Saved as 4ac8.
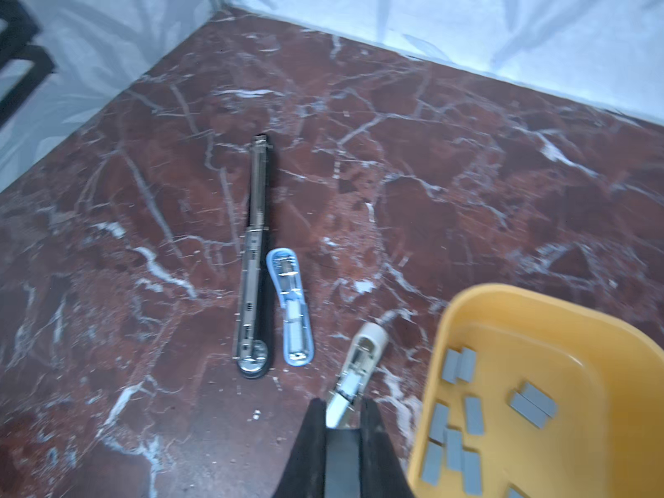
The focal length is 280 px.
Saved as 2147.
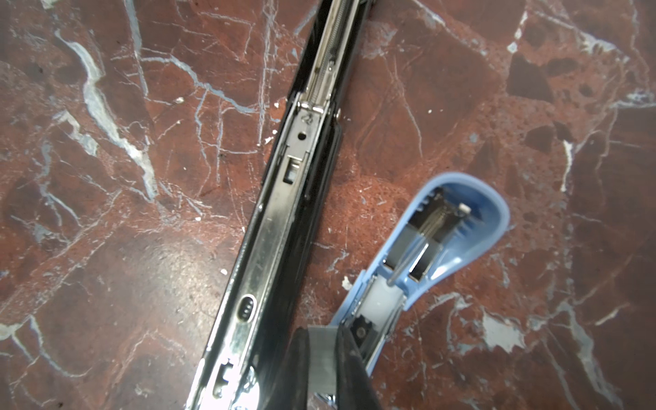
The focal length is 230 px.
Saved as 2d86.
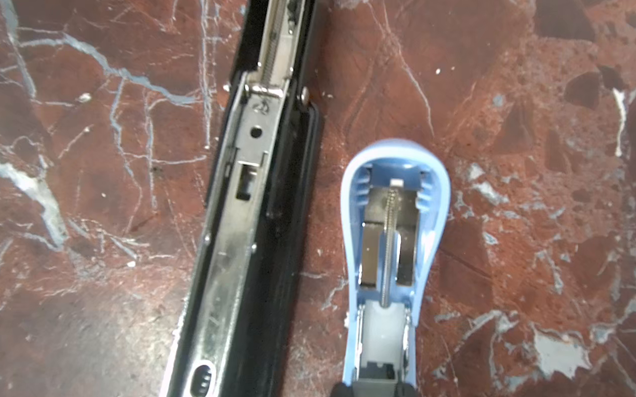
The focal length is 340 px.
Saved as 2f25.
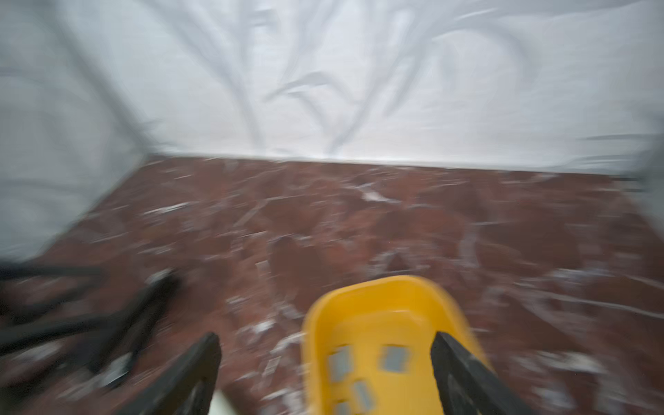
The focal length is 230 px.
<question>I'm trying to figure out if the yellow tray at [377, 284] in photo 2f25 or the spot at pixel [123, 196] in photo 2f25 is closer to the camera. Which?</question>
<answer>yellow tray at [377, 284] in photo 2f25</answer>
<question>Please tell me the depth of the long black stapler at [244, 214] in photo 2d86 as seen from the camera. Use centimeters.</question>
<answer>11.2</answer>
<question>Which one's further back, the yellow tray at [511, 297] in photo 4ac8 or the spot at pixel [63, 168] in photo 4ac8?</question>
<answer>spot at pixel [63, 168] in photo 4ac8</answer>
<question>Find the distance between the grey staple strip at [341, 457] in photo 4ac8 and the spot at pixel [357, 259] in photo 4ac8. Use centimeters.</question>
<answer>25.4</answer>
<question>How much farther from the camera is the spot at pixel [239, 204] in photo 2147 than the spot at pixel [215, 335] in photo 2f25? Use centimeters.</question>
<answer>3.5</answer>
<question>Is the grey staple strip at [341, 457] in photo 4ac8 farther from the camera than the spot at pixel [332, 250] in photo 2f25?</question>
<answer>No</answer>
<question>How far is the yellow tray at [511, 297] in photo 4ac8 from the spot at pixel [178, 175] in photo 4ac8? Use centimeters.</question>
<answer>43.4</answer>
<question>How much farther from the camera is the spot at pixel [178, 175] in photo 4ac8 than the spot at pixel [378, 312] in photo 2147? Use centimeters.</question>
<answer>30.8</answer>
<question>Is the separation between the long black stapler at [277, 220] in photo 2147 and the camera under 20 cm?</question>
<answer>Yes</answer>
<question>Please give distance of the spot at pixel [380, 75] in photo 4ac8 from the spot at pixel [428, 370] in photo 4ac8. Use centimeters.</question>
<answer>41.6</answer>
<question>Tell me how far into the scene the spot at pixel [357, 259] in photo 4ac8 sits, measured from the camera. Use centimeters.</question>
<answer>32.4</answer>
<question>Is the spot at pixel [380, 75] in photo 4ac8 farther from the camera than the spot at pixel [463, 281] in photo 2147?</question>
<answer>Yes</answer>
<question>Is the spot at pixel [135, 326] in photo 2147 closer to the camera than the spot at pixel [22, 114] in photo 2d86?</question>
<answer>Yes</answer>
